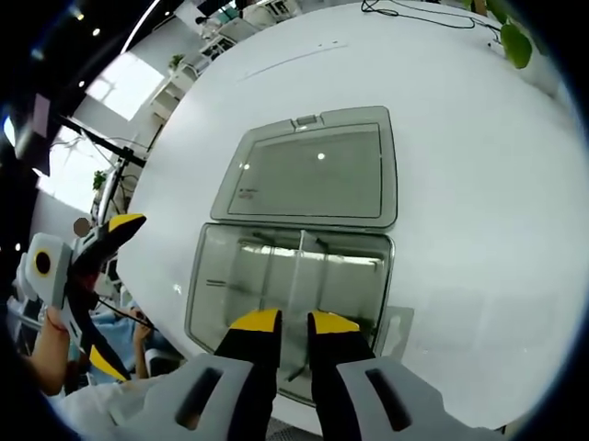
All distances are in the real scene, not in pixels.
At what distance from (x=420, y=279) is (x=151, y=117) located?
5.338 metres

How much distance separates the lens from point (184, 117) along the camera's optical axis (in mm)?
489

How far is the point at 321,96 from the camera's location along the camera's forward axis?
0.220m

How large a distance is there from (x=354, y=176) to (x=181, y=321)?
284 millimetres

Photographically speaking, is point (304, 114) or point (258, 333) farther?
point (304, 114)

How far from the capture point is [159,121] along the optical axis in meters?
3.376

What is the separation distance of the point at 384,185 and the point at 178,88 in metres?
4.826

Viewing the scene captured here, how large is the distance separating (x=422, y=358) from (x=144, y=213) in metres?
0.595

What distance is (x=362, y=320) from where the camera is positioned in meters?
0.128

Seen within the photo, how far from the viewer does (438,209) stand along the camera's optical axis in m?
0.125

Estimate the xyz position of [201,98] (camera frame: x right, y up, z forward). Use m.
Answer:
(-0.302, 0.406, 0.476)

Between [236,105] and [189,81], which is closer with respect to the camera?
[236,105]

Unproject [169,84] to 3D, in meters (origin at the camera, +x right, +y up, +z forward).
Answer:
(-2.682, 3.021, 2.681)

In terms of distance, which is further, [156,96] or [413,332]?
[156,96]

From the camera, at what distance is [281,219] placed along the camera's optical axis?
6.06 inches

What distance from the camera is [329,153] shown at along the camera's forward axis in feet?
0.529

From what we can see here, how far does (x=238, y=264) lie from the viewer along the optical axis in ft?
0.643
